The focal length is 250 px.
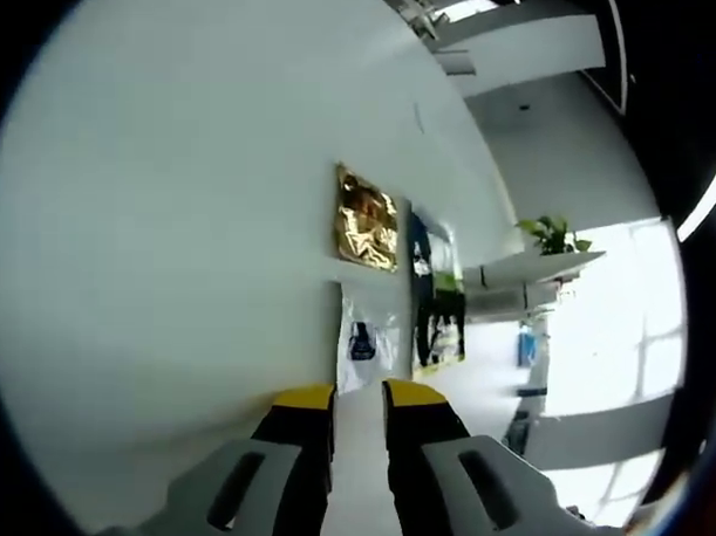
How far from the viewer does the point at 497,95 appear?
236.8 centimetres

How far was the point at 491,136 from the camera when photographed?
242.1cm

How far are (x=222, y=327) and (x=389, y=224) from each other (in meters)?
0.131

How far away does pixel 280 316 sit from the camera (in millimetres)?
109

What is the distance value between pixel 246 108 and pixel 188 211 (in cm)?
6.7

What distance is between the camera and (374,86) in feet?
0.687

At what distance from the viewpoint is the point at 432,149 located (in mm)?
297

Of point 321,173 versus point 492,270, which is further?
point 492,270

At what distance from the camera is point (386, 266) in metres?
0.170

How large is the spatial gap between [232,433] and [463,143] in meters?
0.606

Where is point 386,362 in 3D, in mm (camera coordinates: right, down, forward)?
(19, 64, 160)

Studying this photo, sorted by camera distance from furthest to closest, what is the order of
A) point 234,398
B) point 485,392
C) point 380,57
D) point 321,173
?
point 485,392
point 380,57
point 321,173
point 234,398

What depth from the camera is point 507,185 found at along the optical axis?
226.0 centimetres

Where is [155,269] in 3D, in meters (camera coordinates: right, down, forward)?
(-0.075, 0.001, 0.070)

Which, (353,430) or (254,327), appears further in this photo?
(353,430)

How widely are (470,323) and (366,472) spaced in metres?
0.235

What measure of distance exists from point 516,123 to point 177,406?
3.431 meters

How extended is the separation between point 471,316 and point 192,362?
0.266 meters

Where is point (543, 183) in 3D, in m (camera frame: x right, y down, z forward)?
(1.944, -0.902, 1.977)

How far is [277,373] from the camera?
0.102m

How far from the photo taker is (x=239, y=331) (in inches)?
3.67

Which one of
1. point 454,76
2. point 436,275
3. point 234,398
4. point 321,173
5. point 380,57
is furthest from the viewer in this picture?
point 454,76

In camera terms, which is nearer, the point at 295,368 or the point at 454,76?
the point at 295,368
